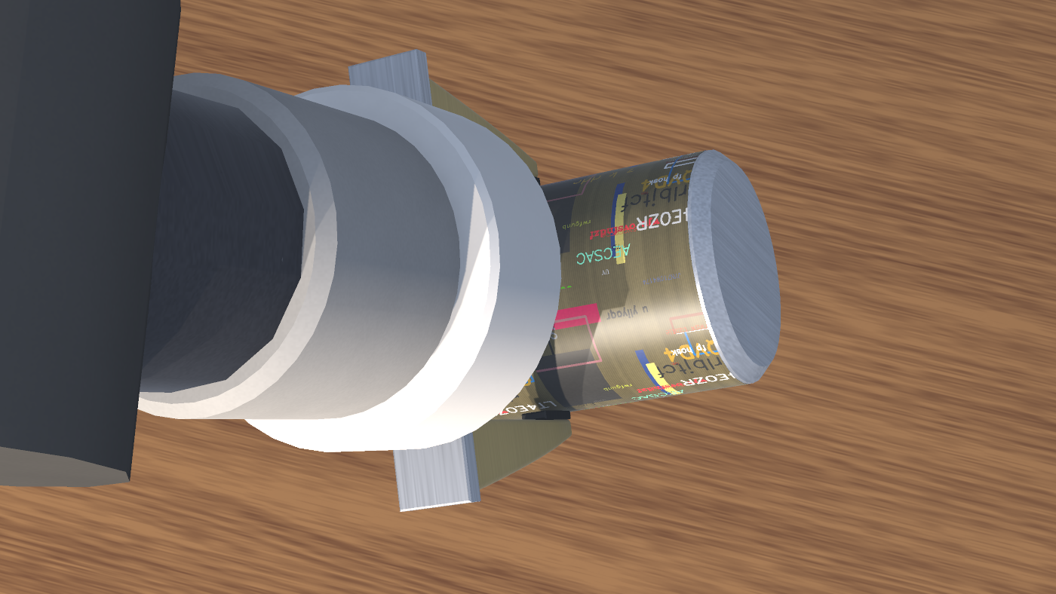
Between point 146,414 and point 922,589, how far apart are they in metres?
0.303

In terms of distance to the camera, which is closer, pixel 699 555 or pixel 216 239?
pixel 216 239

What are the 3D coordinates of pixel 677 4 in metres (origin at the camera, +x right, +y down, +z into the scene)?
(0.060, -0.118, 0.708)

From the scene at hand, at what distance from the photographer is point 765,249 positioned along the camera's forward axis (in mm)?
506

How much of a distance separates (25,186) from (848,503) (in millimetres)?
462

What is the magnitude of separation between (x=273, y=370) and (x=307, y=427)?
6.4 cm

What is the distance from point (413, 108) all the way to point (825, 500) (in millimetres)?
326

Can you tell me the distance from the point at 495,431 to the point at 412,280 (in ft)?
0.322

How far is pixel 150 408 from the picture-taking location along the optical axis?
0.350 metres

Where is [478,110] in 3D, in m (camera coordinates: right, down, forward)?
(-0.020, -0.075, 0.701)

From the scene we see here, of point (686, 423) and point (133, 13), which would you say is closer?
point (133, 13)

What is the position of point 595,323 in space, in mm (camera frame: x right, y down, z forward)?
(18, 7, 472)

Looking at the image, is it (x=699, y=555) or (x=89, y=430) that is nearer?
(x=89, y=430)

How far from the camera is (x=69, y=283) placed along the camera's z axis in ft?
0.854

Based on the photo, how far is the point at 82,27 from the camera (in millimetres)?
266

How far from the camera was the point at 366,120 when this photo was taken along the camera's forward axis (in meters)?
0.386

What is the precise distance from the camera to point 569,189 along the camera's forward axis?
0.490 metres

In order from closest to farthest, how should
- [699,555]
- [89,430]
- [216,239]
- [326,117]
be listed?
[89,430]
[216,239]
[326,117]
[699,555]

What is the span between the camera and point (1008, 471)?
0.665 m

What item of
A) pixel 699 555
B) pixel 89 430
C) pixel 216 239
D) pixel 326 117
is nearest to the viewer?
pixel 89 430

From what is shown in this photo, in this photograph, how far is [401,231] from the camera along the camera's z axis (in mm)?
360

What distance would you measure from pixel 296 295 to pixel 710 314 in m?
0.155

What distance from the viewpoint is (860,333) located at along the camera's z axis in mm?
678
